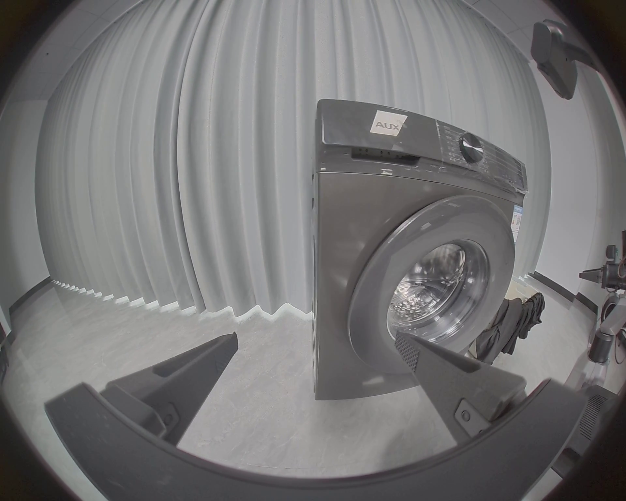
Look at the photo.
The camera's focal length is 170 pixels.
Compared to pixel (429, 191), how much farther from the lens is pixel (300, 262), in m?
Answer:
0.59
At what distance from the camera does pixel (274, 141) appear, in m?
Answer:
0.69
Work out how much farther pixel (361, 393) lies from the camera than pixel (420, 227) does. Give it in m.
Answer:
0.23
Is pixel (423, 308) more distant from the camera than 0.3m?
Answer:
Yes.
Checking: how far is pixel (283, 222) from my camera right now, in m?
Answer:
0.80
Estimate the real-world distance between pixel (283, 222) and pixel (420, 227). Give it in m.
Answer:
0.64
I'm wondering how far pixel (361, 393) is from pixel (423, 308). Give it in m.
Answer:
0.38
